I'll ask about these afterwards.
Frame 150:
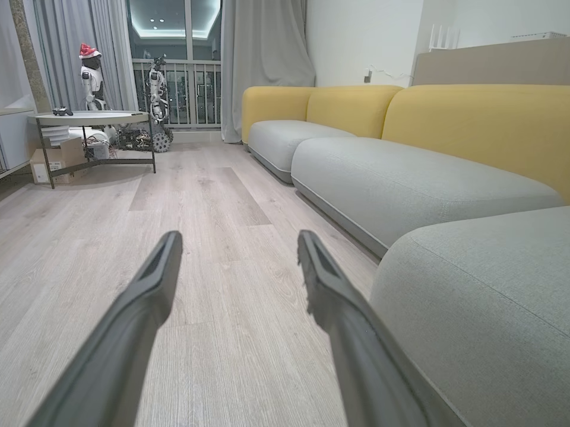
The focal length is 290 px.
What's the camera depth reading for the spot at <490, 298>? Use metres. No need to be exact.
From the lens, the spot at <490, 298> is about 0.5 m away.

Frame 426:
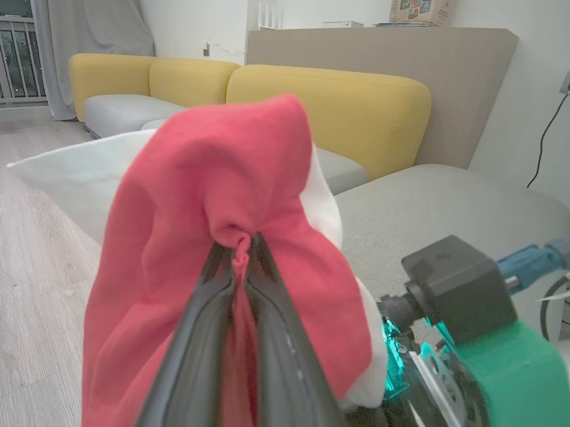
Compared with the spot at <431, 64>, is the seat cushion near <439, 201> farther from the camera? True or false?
False

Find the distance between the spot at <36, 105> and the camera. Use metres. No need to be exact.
The z-distance from the camera to the spot at <36, 105> is 2.7 m.

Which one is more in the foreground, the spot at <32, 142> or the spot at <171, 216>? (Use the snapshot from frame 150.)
Between the spot at <171, 216> and the spot at <32, 142>, the nearer to the camera turns out to be the spot at <171, 216>.

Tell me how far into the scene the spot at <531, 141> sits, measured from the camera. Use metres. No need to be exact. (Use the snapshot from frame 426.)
The z-distance from the camera to the spot at <531, 141> is 1.2 m.

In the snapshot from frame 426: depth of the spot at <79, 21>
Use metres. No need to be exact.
The camera sees the spot at <79, 21> at a depth of 2.5 m.

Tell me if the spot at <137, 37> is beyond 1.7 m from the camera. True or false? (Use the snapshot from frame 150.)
True

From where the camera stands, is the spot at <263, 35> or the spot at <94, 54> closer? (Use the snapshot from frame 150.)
The spot at <263, 35> and the spot at <94, 54> differ in depth, and the closer of them is the spot at <94, 54>.

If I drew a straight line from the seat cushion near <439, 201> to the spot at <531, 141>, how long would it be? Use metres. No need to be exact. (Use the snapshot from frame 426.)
Measured in 3D, the distance from the seat cushion near <439, 201> to the spot at <531, 141> is 0.7 m.

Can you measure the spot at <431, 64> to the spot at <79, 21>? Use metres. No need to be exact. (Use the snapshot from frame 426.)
The 3D distance between the spot at <431, 64> and the spot at <79, 21> comes to 3.2 m.

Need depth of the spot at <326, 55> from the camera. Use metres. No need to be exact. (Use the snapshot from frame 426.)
From the lens, the spot at <326, 55> is about 1.6 m away.

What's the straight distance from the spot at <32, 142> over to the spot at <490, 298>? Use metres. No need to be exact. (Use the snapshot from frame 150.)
The spot at <490, 298> lies at a distance from the spot at <32, 142> of about 2.4 m.

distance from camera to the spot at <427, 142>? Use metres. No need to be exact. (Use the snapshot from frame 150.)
The estimated depth of the spot at <427, 142> from the camera is 1.6 m.

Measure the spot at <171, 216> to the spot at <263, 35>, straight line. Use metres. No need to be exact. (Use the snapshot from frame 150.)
distance from the spot at <171, 216> to the spot at <263, 35> is roughly 2.8 m

